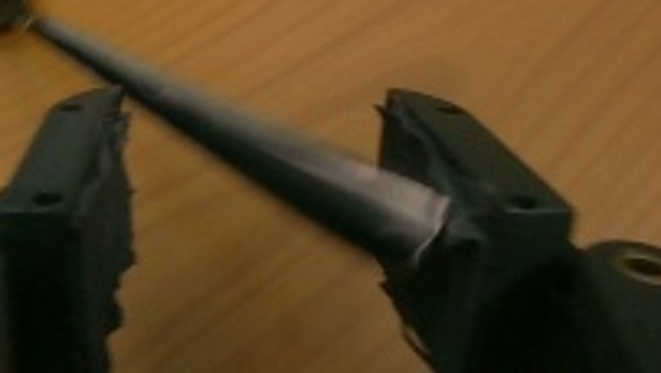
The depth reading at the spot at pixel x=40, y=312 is 7.4 centimeters.
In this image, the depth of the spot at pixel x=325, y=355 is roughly 14.9 centimeters.
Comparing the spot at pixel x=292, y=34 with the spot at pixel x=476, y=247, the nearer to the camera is the spot at pixel x=476, y=247.
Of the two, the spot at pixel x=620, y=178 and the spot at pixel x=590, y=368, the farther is the spot at pixel x=620, y=178.
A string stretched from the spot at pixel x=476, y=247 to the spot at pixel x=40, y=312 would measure 4.7 centimeters.
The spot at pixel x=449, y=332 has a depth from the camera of 8.8 centimeters.
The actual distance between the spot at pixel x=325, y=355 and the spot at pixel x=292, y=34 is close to 8.1 centimeters.
